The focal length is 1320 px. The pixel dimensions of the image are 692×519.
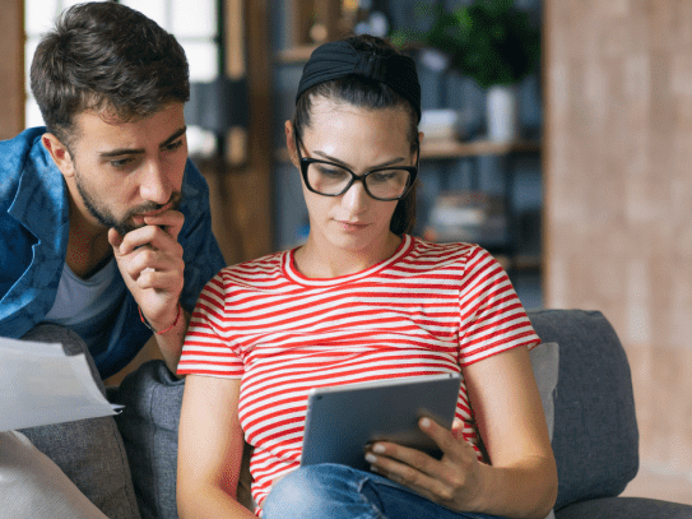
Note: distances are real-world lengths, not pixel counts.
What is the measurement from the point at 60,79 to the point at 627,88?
3.15m

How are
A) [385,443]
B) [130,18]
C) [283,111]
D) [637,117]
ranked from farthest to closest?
[283,111] → [637,117] → [130,18] → [385,443]

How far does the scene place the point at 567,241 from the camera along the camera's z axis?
4876mm

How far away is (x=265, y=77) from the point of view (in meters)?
7.13

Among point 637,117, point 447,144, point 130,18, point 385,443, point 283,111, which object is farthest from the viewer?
point 283,111

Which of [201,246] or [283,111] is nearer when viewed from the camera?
[201,246]

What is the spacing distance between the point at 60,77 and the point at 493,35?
3583mm

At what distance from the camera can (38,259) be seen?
178 centimetres

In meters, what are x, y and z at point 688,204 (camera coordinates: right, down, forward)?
(1.14, -0.18, 4.42)

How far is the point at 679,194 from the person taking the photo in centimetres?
444

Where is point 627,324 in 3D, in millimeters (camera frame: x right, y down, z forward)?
(993, 229, 4663)

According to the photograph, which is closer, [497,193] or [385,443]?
[385,443]

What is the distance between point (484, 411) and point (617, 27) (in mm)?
3232

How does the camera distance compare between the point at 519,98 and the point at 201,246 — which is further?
the point at 519,98

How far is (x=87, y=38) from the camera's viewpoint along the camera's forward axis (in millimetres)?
1777

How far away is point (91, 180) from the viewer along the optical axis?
5.87 feet

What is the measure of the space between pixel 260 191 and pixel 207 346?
5.34m

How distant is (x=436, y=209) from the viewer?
5488 mm

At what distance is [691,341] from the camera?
4460 millimetres

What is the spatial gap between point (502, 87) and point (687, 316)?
134 centimetres

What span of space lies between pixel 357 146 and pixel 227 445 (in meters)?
0.42

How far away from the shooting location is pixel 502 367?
164 centimetres

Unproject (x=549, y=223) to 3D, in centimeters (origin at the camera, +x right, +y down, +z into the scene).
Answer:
(76, -13, 495)
